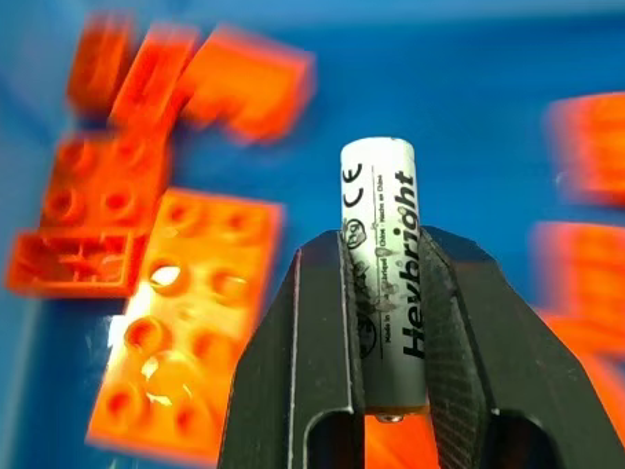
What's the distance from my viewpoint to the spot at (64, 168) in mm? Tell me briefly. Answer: Estimated at 160 mm.
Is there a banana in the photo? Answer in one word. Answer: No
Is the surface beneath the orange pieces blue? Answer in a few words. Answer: Yes, it is blue
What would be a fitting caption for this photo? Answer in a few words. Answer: Gripper holding a white battery over orange bricks
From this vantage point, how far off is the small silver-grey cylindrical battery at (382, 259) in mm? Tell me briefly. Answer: Maybe 94 mm.
